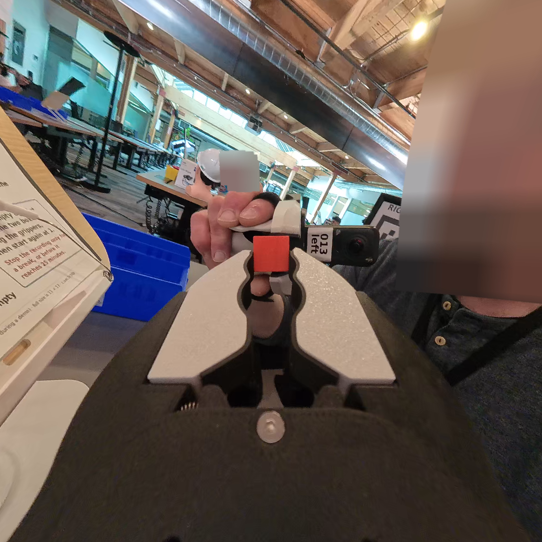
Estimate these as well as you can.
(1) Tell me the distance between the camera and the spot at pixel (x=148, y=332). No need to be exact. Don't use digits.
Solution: three inches
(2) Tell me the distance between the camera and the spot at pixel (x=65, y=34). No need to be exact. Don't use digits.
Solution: one hundred ninety inches
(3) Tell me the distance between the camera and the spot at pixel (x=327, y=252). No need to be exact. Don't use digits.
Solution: ten inches
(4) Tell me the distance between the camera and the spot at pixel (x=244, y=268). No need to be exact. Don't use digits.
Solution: four inches
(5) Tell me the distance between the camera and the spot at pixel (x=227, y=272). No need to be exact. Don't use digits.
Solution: four inches
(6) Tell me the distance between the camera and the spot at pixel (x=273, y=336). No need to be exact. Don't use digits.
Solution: seventeen inches
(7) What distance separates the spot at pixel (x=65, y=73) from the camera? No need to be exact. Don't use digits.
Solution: one hundred ninety-five inches
